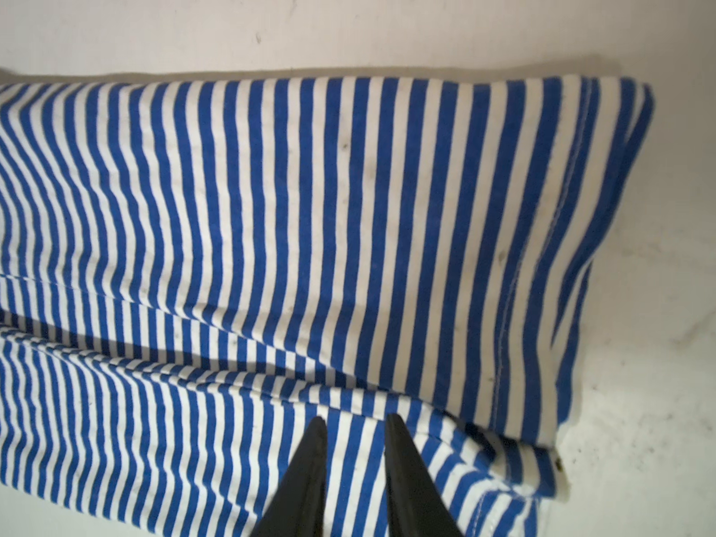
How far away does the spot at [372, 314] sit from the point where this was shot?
Roughly 120 mm.
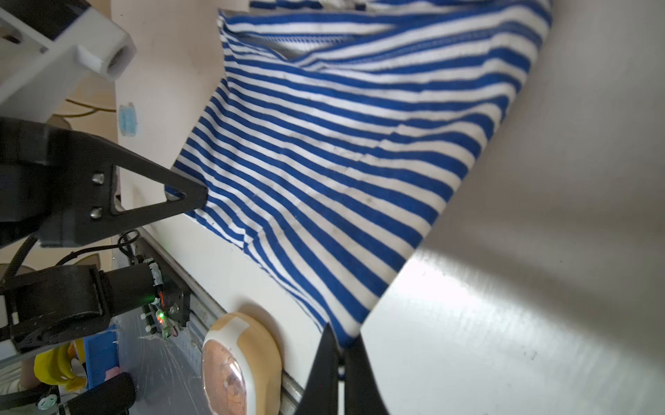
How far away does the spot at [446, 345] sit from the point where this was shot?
Roughly 138 mm.
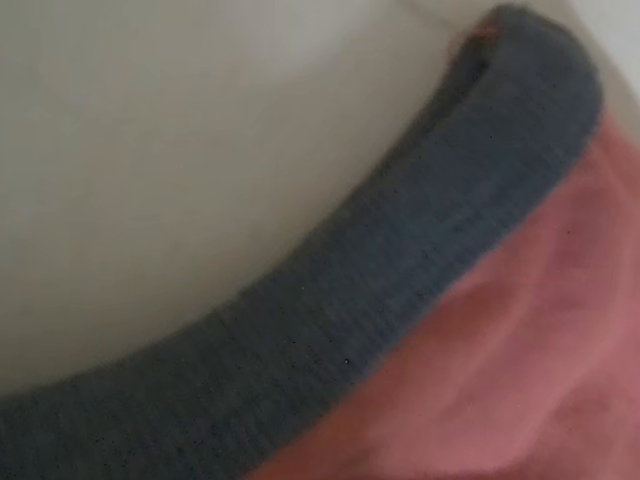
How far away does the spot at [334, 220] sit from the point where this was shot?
Roughly 89 mm.
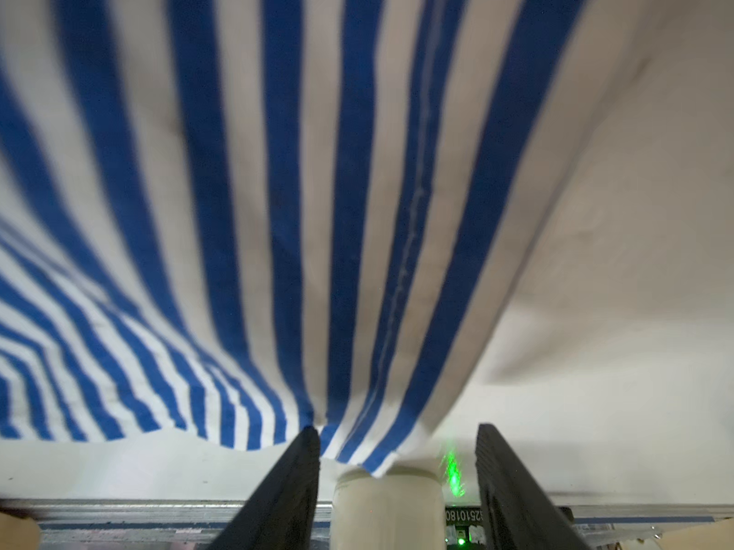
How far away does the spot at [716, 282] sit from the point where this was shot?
Roughly 62 mm.
